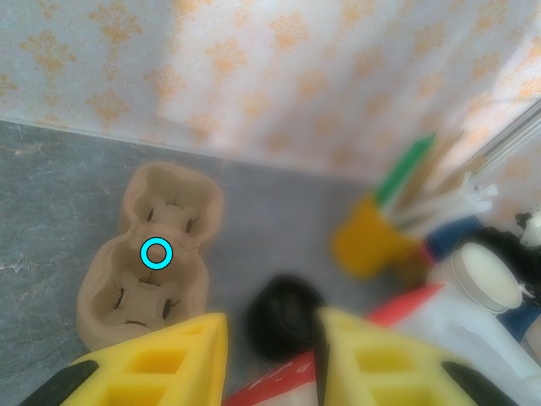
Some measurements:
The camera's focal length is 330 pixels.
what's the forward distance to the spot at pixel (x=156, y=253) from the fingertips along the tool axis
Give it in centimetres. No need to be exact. 20
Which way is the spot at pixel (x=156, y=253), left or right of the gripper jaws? left
